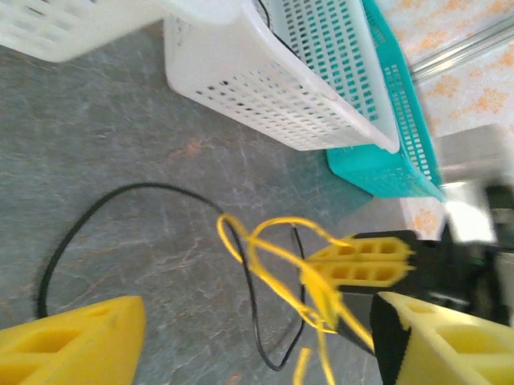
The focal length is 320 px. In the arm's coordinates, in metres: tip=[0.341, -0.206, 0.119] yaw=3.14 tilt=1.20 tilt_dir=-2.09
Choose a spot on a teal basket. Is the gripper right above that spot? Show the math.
Teal basket: pixel (407, 172)
Where the gripper would land: (87, 329)
Error right in the image ≈ 0.284 m
Error up in the image ≈ 0.183 m
Image right, in the arm's axes = (cos(yaw), sin(yaw)) = (cos(3.14), sin(3.14)) = (-1.000, 0.002)
Image up, in the arm's axes = (-sin(yaw), cos(yaw)) = (-0.002, -1.000)
Move = error right * image right + error up * image up = 0.284 * (-1.000, 0.002) + 0.183 * (-0.002, -1.000) = (-0.284, -0.182) m
Target = tip + move = (0.341, -0.206) + (-0.284, -0.182) = (0.057, -0.388) m
Length of the move = sqrt((-0.284)^2 + (-0.182)^2) = 0.337 m
Lined up (within 0.02 m)? 0.337 >= 0.02, so no
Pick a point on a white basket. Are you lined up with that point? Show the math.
White basket: pixel (233, 67)
Where the gripper would land: (87, 329)
Error right in the image ≈ 0.020 m
Error up in the image ≈ 0.149 m
Image right, in the arm's axes = (cos(yaw), sin(yaw)) = (cos(3.14), sin(3.14)) = (-1.000, 0.002)
Image up, in the arm's axes = (-sin(yaw), cos(yaw)) = (-0.002, -1.000)
Move = error right * image right + error up * image up = 0.020 * (-1.000, 0.002) + 0.149 * (-0.002, -1.000) = (-0.020, -0.149) m
Target = tip + move = (0.341, -0.206) + (-0.020, -0.149) = (0.321, -0.355) m
Length of the move = sqrt((-0.020)^2 + (-0.149)^2) = 0.150 m
Lined up (within 0.02 m)? 0.150 >= 0.02, so no
